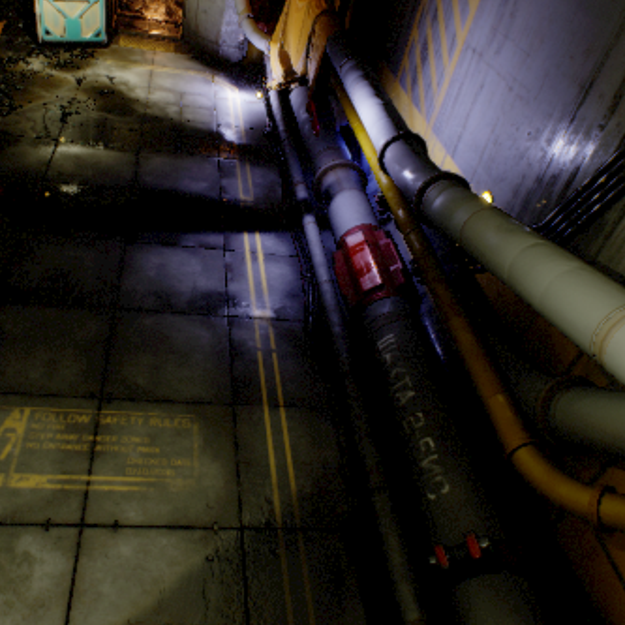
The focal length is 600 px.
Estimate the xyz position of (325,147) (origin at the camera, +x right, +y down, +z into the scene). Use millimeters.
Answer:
(193, -3072, 10959)

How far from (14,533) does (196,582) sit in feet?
5.56

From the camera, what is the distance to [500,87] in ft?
24.8

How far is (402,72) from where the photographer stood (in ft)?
34.7

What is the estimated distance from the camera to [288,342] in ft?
26.1

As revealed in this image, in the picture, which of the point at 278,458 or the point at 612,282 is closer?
the point at 612,282

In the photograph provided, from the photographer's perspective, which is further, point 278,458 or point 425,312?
point 425,312

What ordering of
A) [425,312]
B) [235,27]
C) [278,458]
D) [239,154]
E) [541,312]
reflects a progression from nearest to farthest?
[541,312]
[278,458]
[425,312]
[239,154]
[235,27]

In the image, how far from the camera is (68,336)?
7.10 metres

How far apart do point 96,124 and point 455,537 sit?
31.9 feet

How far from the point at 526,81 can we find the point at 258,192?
501cm

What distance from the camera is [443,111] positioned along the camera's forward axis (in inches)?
353

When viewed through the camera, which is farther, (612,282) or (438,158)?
(438,158)

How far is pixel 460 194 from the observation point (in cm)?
614

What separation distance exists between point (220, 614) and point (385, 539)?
167 cm

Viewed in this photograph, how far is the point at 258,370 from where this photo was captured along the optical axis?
7465 millimetres

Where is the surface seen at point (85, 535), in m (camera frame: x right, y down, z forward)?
(-2.10, 2.03, 5.44)

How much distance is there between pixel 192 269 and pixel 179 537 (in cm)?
406

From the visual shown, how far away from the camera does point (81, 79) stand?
496 inches

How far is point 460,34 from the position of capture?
8.60 m

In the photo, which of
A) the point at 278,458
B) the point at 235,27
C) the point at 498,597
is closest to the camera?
the point at 498,597

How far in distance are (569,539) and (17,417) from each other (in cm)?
557

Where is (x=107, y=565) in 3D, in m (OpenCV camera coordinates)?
(-1.84, 2.22, 5.31)
